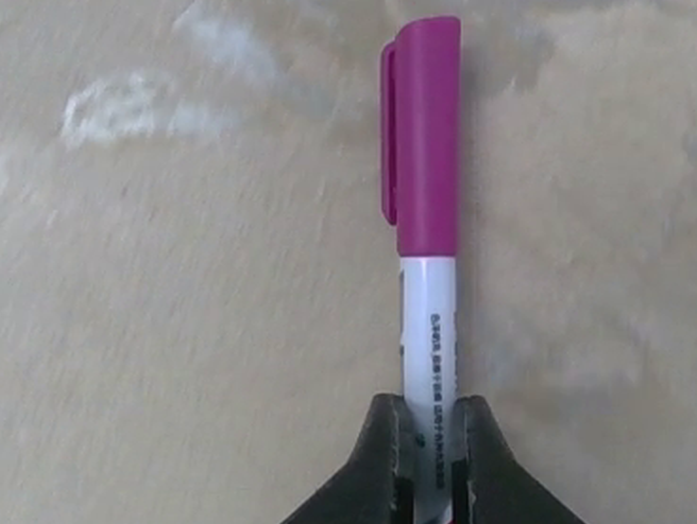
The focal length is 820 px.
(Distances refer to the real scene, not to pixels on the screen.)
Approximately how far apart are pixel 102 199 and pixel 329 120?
4.4cm

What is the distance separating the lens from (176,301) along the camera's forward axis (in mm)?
157

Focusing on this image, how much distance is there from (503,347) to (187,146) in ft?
0.23

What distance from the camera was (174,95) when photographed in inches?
6.15

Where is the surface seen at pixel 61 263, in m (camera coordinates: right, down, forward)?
(-0.052, 0.001, 0.157)

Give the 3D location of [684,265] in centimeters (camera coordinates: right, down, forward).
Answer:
(6.7, 0.1, 15.8)

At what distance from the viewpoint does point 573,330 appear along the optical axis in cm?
15.8

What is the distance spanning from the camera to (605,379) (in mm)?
158

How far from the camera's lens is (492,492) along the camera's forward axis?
0.312 feet

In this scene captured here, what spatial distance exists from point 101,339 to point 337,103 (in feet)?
0.20

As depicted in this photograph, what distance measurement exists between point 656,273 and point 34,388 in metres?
0.12

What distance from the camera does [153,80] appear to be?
0.512ft

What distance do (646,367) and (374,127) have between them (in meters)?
0.07

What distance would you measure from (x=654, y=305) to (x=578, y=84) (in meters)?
0.05

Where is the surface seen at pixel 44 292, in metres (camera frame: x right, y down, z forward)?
(-0.055, 0.006, 0.157)

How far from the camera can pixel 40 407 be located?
15.7cm

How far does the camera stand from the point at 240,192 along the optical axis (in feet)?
0.51

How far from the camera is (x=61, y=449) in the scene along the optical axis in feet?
0.52
